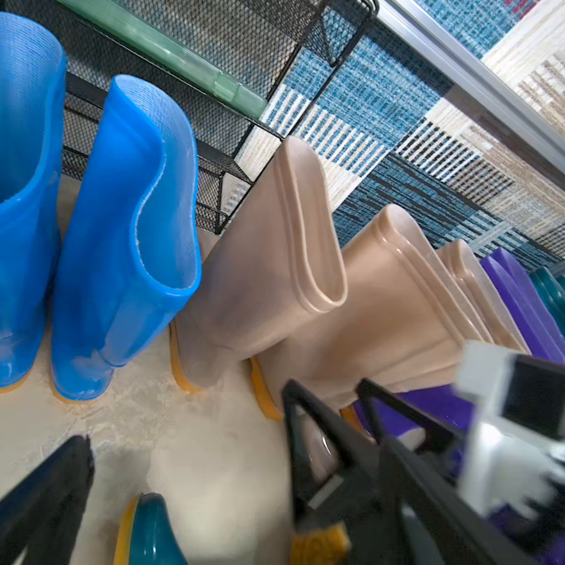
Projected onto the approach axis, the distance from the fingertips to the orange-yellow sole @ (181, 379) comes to 23.2 cm.
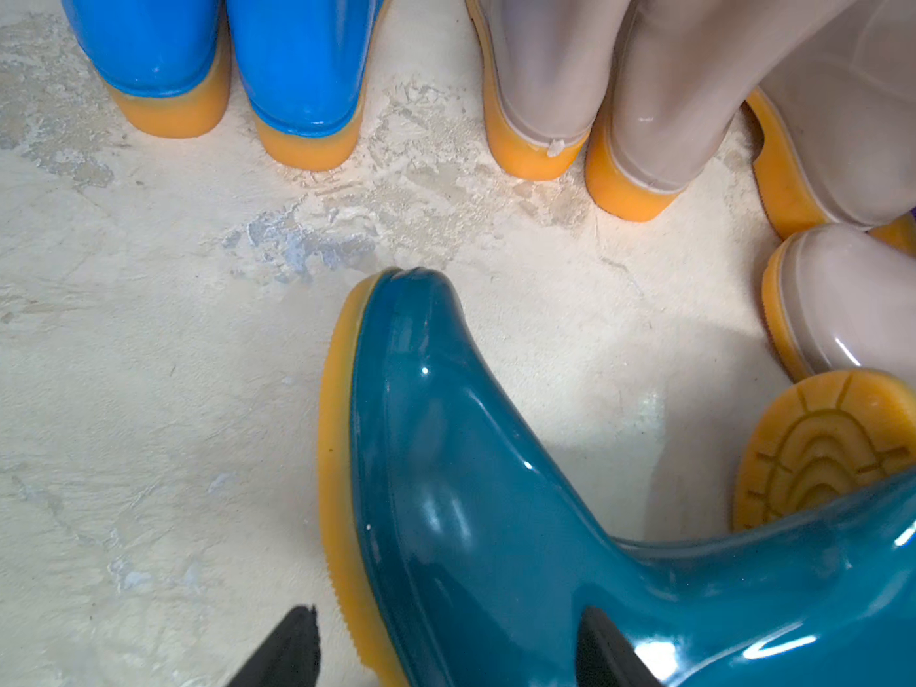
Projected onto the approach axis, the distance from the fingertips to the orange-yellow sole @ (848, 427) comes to 9.4 cm.
